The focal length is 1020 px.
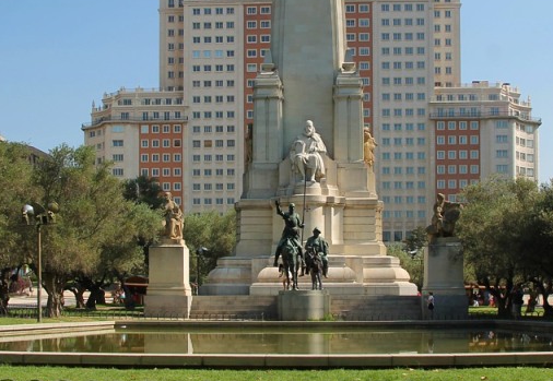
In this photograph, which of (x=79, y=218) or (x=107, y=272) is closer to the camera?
(x=79, y=218)

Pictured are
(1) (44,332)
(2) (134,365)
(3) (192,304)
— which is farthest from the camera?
(3) (192,304)

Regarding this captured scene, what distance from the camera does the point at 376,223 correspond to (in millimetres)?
44261

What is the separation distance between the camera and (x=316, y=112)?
1794 inches

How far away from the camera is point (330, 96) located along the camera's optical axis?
45518 mm

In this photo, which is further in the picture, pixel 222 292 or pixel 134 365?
pixel 222 292

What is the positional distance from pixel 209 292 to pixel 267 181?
5.50 meters

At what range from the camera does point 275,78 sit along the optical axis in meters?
45.2

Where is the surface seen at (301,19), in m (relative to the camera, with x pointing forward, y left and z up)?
(45.92, -1.12, 7.78)

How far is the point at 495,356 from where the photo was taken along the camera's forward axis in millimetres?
19028

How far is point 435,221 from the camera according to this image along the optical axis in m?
41.4

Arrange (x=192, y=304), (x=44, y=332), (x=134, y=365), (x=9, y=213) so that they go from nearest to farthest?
(x=134, y=365)
(x=44, y=332)
(x=192, y=304)
(x=9, y=213)

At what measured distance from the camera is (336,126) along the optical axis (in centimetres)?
4495

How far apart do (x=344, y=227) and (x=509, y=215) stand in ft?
28.7

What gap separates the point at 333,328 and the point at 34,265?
74.2ft

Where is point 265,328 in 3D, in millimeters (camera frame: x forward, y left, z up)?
(33023, 361, -4413)

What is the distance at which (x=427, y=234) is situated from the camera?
4256 cm

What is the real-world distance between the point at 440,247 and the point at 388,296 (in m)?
2.99

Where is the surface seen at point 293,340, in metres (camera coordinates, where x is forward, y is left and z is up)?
(28.86, -0.48, -4.20)

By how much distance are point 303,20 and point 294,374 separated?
1176 inches

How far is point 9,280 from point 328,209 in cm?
2586

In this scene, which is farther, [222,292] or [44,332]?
[222,292]

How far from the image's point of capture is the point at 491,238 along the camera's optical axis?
4886 centimetres
